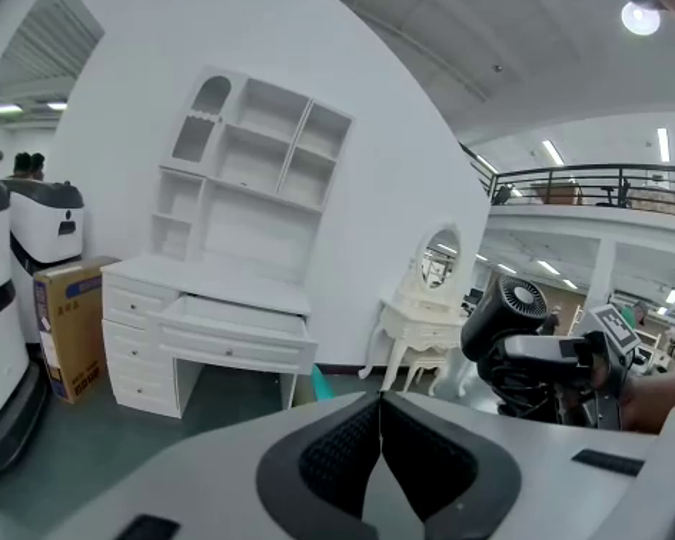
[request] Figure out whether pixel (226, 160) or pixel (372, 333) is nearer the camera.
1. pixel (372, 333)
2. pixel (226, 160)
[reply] 2.
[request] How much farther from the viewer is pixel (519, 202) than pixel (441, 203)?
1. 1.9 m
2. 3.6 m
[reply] 1.
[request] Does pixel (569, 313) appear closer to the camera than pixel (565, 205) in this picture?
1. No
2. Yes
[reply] 1.
